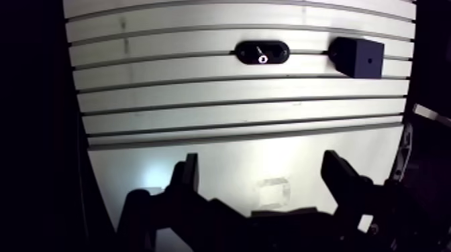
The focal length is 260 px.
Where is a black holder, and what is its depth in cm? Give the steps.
Position in the image: (278, 51)
Endpoints: (230, 52), (290, 52)
Apparent size = 290 − 230 = 60 px
True size ≈ 11.6 cm
Distance from the camera = focal length × true size ÷ apparent size = 260 × 11.6 ÷ 60 = 50.3 cm
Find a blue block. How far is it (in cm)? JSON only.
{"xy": [356, 49], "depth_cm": 41.7}
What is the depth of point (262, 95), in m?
0.513
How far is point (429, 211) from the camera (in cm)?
232.0
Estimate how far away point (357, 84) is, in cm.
51.8
